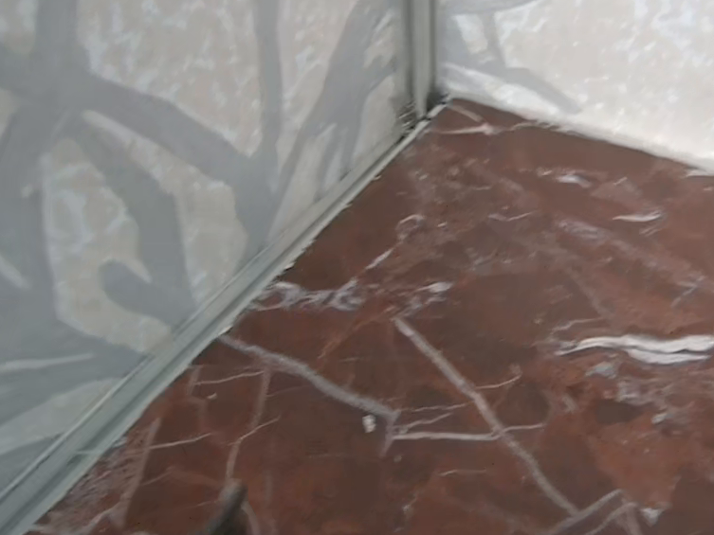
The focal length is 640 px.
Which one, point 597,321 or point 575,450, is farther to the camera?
point 597,321

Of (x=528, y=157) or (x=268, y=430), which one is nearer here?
(x=268, y=430)

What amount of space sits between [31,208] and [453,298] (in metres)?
0.203

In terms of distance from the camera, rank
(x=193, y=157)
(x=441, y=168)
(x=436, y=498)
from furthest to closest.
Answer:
(x=441, y=168), (x=193, y=157), (x=436, y=498)

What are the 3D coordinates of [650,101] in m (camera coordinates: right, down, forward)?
(0.239, -0.127, 0.479)

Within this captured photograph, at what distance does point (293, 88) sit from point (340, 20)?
6.3 cm

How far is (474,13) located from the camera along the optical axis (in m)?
0.527

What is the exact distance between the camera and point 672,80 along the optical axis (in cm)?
45.9

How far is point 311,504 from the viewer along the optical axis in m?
0.308

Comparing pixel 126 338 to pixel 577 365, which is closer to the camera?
pixel 577 365

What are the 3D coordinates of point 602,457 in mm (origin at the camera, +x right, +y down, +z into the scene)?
(117, 87, 298)

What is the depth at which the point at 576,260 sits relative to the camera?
391mm

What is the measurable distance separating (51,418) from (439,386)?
0.193m

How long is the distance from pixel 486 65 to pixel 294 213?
20.3 centimetres

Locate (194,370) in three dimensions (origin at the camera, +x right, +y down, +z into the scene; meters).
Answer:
(-0.073, 0.046, 0.367)

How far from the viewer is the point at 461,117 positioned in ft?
1.696

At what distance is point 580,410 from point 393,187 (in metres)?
0.205

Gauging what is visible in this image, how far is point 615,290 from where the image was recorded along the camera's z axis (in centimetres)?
37.0

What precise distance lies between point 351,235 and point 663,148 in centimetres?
26.5

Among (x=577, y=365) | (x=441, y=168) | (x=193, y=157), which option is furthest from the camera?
(x=441, y=168)

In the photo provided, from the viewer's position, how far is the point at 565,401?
1.060ft

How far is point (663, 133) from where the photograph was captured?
48.5cm

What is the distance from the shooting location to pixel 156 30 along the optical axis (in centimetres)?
36.9
